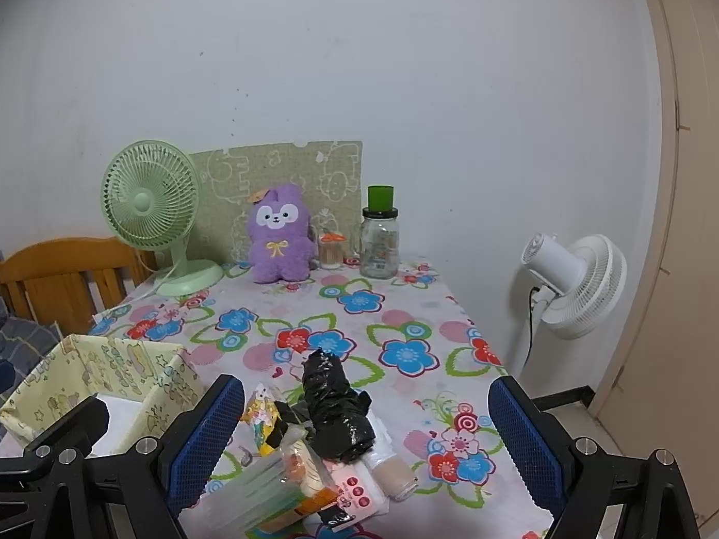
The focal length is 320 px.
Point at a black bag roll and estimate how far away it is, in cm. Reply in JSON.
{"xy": [343, 434], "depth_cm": 22.5}
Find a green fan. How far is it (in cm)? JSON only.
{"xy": [151, 182], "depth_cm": 44.6}
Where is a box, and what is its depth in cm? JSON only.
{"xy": [149, 373], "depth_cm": 27.1}
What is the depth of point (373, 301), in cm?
56.0
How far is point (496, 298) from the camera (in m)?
0.872
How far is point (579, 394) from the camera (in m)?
1.155
